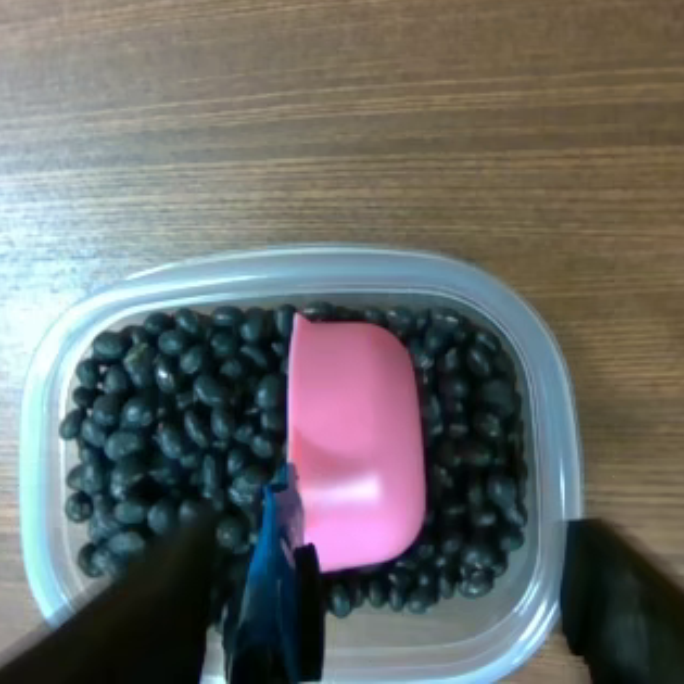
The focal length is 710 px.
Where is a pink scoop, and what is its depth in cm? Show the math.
Location: (355, 404)
Edge pixels: (345, 324), (365, 565)
Span in pixels = √((365 - 345)² + (565 - 324)²) = 242 px
Real span ≈ 6.8 cm
Distance = focal length · real span / span in pixels = 710 · 6.8 / 242 = 20.0 cm
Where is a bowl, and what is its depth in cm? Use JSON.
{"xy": [457, 643], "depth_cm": 18.8}
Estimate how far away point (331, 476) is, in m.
0.182
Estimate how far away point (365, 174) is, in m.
0.270
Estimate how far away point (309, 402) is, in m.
0.189
